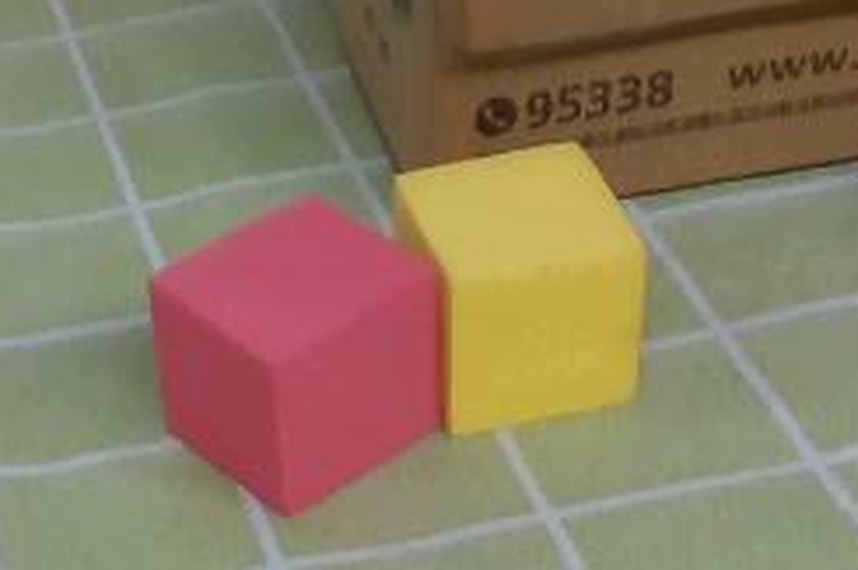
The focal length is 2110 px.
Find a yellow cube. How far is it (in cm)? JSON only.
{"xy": [523, 229], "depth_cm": 38.0}
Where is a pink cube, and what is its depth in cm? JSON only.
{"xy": [299, 326], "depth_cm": 36.5}
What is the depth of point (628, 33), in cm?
41.7
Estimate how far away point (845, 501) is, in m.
0.374
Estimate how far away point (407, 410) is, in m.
0.388
